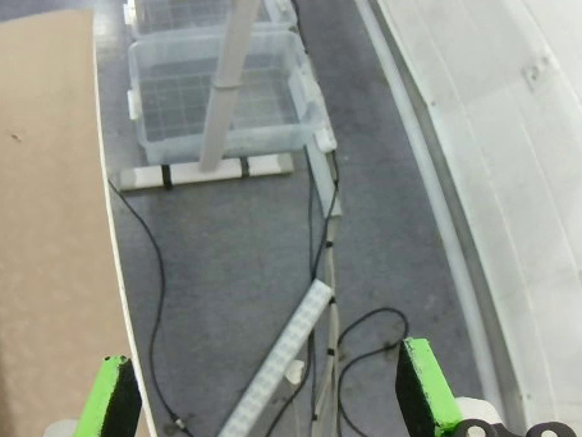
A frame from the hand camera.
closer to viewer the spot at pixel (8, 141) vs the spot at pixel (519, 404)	the spot at pixel (8, 141)
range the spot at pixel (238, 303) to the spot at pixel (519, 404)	0.90 meters
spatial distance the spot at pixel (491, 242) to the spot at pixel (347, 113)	0.63 meters
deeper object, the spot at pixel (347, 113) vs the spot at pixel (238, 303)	the spot at pixel (347, 113)
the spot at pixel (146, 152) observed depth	1.31 meters
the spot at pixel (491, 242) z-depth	1.32 meters
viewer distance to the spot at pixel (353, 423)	1.17 meters
